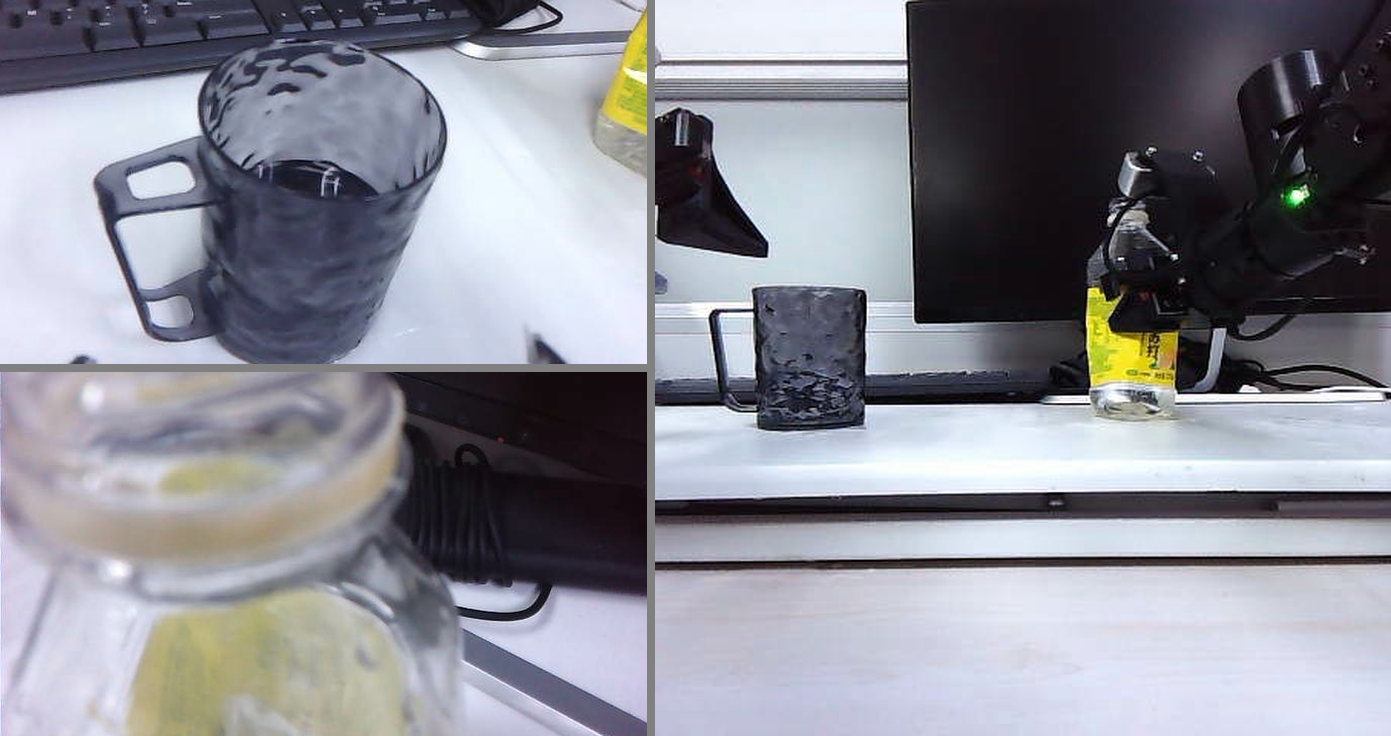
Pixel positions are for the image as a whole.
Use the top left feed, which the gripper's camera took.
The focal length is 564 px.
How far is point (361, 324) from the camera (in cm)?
20.3
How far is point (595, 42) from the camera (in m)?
0.439
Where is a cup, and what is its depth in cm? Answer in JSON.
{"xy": [313, 213], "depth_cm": 14.8}
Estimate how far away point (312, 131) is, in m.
0.221
